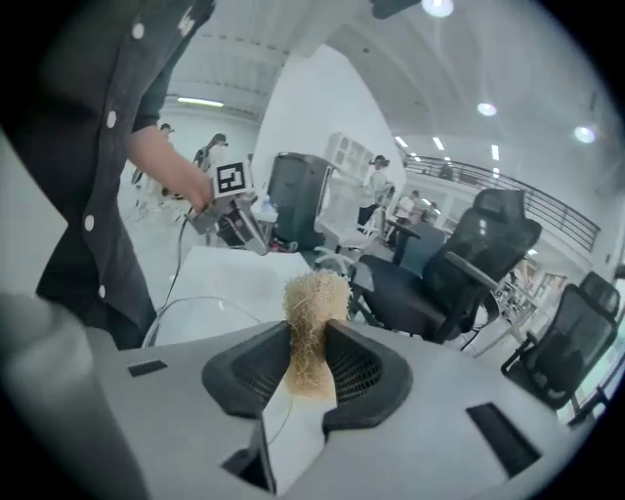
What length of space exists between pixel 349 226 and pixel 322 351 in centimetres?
123.4

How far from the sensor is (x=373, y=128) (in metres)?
2.594

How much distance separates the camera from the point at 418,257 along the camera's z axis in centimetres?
102.6

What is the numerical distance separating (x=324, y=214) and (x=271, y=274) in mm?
1220

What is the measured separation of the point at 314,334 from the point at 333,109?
127.01 inches

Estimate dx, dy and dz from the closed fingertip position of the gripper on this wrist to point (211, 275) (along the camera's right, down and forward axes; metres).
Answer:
(-0.270, 0.032, 0.258)

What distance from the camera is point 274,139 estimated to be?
155.5 cm

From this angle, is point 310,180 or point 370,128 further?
point 370,128

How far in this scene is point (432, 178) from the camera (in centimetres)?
414.6

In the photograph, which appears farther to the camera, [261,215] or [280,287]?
[261,215]

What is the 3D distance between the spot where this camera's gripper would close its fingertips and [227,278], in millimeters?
359

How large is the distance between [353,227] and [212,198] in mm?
1163

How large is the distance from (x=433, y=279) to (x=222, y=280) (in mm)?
1033

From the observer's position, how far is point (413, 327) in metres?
0.432

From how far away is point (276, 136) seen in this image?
1.548 m

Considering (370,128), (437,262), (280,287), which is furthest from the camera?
(370,128)

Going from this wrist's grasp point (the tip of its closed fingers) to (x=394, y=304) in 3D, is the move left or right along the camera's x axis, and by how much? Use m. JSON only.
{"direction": "right", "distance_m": 0.315}

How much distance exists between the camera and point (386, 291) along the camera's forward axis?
1.857 feet

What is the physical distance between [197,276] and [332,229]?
3.884 feet

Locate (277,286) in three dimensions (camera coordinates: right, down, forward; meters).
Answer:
(-0.099, 0.124, 0.430)

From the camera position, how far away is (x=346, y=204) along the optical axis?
126.2 centimetres

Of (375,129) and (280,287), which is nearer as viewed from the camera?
(280,287)

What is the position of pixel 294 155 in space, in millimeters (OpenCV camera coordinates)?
(-163, -901, 1355)

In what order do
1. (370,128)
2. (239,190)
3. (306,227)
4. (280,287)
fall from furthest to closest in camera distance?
(370,128)
(306,227)
(280,287)
(239,190)

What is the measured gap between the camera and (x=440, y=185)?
3.923 metres

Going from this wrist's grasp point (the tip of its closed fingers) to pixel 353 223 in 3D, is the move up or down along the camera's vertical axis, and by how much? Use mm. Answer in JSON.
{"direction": "up", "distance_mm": 244}

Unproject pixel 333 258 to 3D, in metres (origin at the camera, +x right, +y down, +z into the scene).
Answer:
(0.250, 0.143, 1.610)
